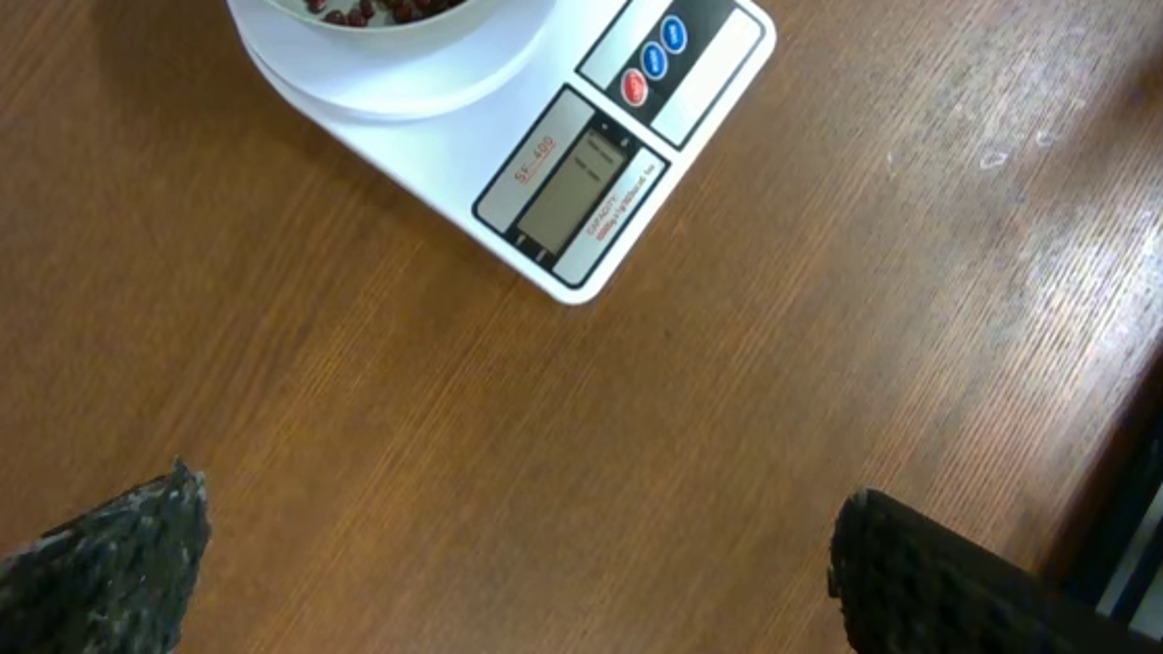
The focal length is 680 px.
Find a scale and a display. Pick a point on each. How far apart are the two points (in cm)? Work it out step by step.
Scale: pixel (541, 121), depth: about 27.8 cm
Display: pixel (592, 165), depth: about 28.0 cm
Offset in the image plane: about 2.8 cm
Depth offset = 28.0 - 27.8 = 0.2 cm
Total distance = sqrt(offset in the image plane^2 + depth offset^2) = sqrt(2.8^2 + 0.2^2) = 2.8 cm
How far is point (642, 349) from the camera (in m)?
0.289
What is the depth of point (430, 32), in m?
0.233
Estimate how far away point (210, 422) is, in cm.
28.7
